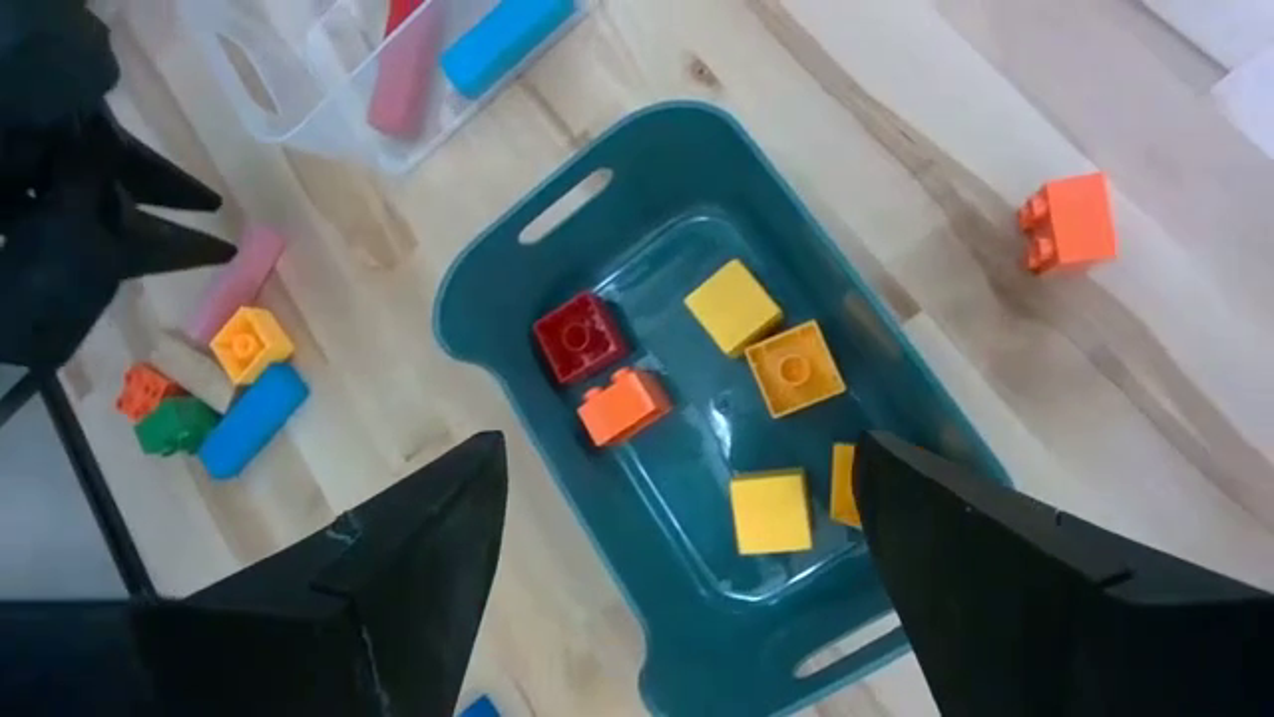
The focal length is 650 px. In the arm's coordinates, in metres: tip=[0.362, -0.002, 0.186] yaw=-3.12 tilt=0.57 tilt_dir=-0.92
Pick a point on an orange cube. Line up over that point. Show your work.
Orange cube: pixel (148, 387)
Going straight down, the gripper lands at: (809, 434)
Gap right in the picture ~ -0.383 m
Gap up in the picture ~ 0.022 m
Picture right, in the arm's axes = (cos(yaw), sin(yaw)) = (cos(-3.12), sin(-3.12)) = (-1.000, -0.022)
Picture up, in the arm's axes = (-sin(yaw), cos(yaw)) = (0.022, -1.000)
Move = gap right * picture right + gap up * picture up = -0.383 * (-1.000, -0.022) + 0.022 * (0.022, -1.000) = (0.383, -0.014) m
Target = tip + move = (0.362, -0.002) + (0.383, -0.014) = (0.745, -0.016) m
Length of the move = sqrt(0.383**2 + (-0.014)**2) = 0.383 m
Lined up before the move (within 0.02 m)? 0.383 >= 0.02, so no
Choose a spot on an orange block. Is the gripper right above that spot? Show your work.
Orange block: pixel (630, 405)
Going straight down, the gripper lands at: (809, 434)
Gap right in the picture ~ -0.071 m
Gap up in the picture ~ 0.013 m
Picture right, in the arm's axes = (cos(yaw), sin(yaw)) = (cos(-3.12), sin(-3.12)) = (-1.000, -0.022)
Picture up, in the arm's axes = (-sin(yaw), cos(yaw)) = (0.022, -1.000)
Move = gap right * picture right + gap up * picture up = -0.071 * (-1.000, -0.022) + 0.013 * (0.022, -1.000) = (0.071, -0.011) m
Target = tip + move = (0.362, -0.002) + (0.071, -0.011) = (0.433, -0.013) m
Length of the move = sqrt(0.071**2 + (-0.011)**2) = 0.072 m
Lined up (within 0.02 m)? 0.072 >= 0.02, so no
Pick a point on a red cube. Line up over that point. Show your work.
Red cube: pixel (578, 329)
Going straight down, the gripper lands at: (809, 434)
Gap right in the picture ~ -0.101 m
Gap up in the picture ~ 0.048 m
Picture right, in the arm's axes = (cos(yaw), sin(yaw)) = (cos(-3.12), sin(-3.12)) = (-1.000, -0.022)
Picture up, in the arm's axes = (-sin(yaw), cos(yaw)) = (0.022, -1.000)
Move = gap right * picture right + gap up * picture up = -0.101 * (-1.000, -0.022) + 0.048 * (0.022, -1.000) = (0.102, -0.046) m
Target = tip + move = (0.362, -0.002) + (0.102, -0.046) = (0.464, -0.048) m
Length of the move = sqrt(0.102**2 + (-0.046)**2) = 0.112 m
Lined up before the move (within 0.02 m)? 0.112 >= 0.02, so no
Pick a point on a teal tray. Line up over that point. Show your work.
Teal tray: pixel (697, 208)
Going straight down, the gripper lands at: (809, 434)
Gap right in the picture ~ -0.048 m
Gap up in the picture ~ 0.105 m
Picture right, in the arm's axes = (cos(yaw), sin(yaw)) = (cos(-3.12), sin(-3.12)) = (-1.000, -0.022)
Picture up, in the arm's axes = (-sin(yaw), cos(yaw)) = (0.022, -1.000)
Move = gap right * picture right + gap up * picture up = -0.048 * (-1.000, -0.022) + 0.105 * (0.022, -1.000) = (0.050, -0.104) m
Target = tip + move = (0.362, -0.002) + (0.050, -0.104) = (0.412, -0.106) m
Length of the move = sqrt(0.050**2 + (-0.104)**2) = 0.115 m
Lined up before the move (within 0.02 m)? 0.115 >= 0.02, so no
